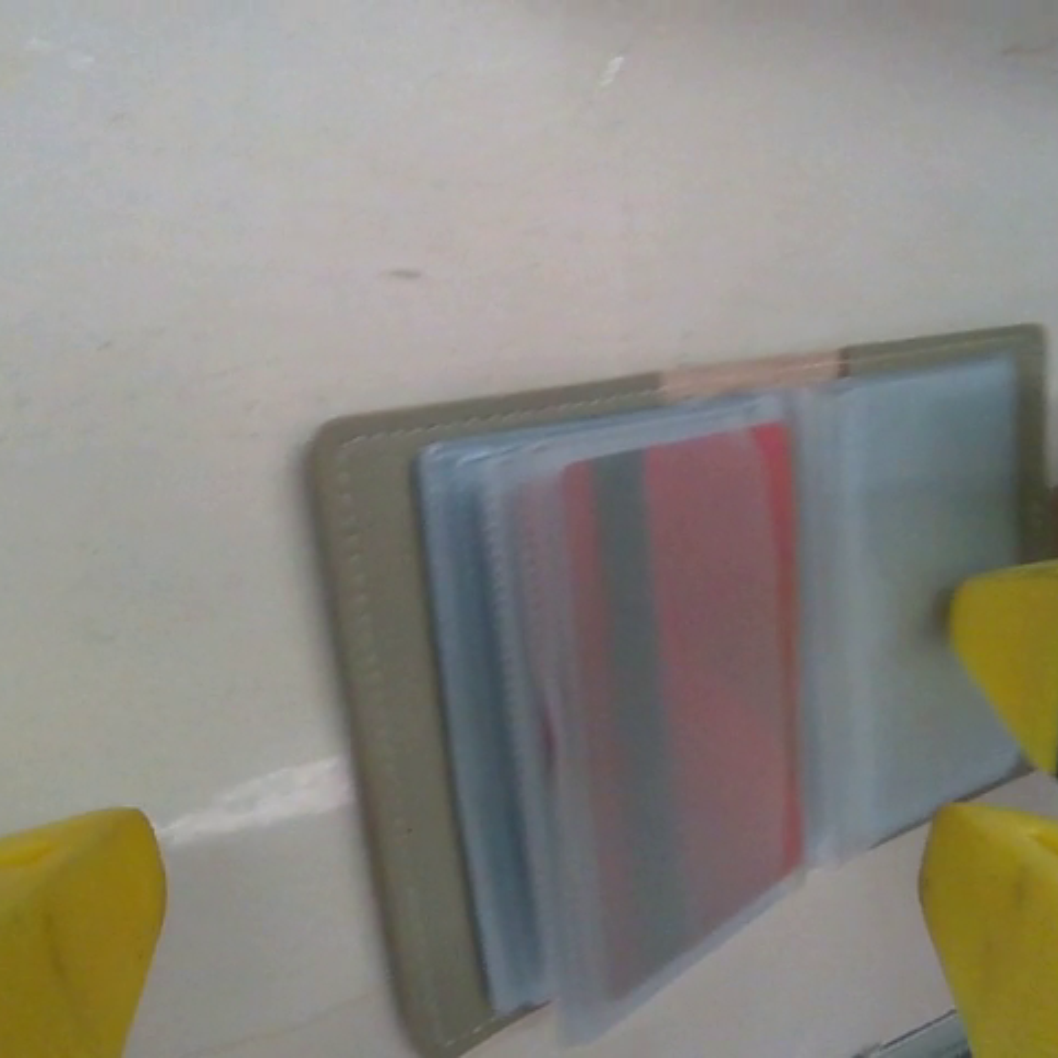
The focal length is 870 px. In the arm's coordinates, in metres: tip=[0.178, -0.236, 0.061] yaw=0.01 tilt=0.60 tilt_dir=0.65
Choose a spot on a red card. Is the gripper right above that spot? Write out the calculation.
Red card: pixel (704, 686)
Going straight down, the gripper lands at: (402, 731)
Offset right in the picture ≈ 0.055 m
Offset up in the picture ≈ 0.000 m
Picture right, in the arm's axes = (cos(yaw), sin(yaw)) = (cos(0.01), sin(0.01)) = (1.000, 0.010)
Picture up, in the arm's axes = (-sin(yaw), cos(yaw)) = (-0.010, 1.000)
Move = offset right × picture right + offset up × picture up = 0.055 × (1.000, 0.010) + 0.000 × (-0.010, 1.000) = (0.055, 0.001) m
New position = tip + move = (0.178, -0.236) + (0.055, 0.001) = (0.233, -0.235) m
Distance to move = √(0.055² + 0.001²) = 0.055 m
Lined up (within 0.02 m)? 0.055 ≥ 0.02, so no
